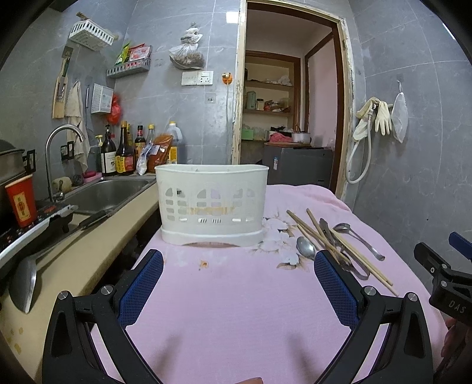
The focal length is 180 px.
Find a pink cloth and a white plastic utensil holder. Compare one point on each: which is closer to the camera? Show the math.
Pink cloth: at (236, 301), depth ≈ 18.8 cm
White plastic utensil holder: at (211, 203), depth ≈ 27.0 cm
Compare the depths: 18.8 < 27.0
Closer: pink cloth
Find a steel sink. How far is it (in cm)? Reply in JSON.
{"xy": [106, 192], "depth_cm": 67.9}
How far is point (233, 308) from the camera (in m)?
0.177
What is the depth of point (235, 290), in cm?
20.4
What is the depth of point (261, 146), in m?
2.206
